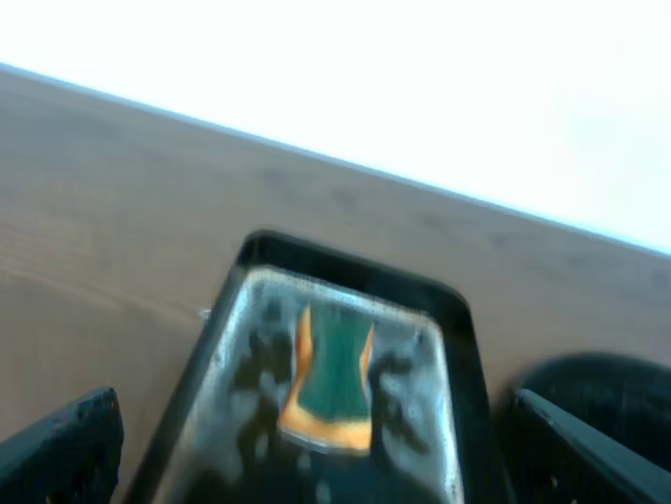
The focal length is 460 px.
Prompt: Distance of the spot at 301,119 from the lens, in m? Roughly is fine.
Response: 0.58 m

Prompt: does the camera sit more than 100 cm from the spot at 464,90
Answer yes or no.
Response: no

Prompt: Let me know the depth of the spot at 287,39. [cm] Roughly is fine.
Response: 52 cm

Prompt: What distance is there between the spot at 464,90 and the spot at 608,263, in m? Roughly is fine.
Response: 0.29 m

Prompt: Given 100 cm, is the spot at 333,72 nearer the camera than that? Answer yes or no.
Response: yes

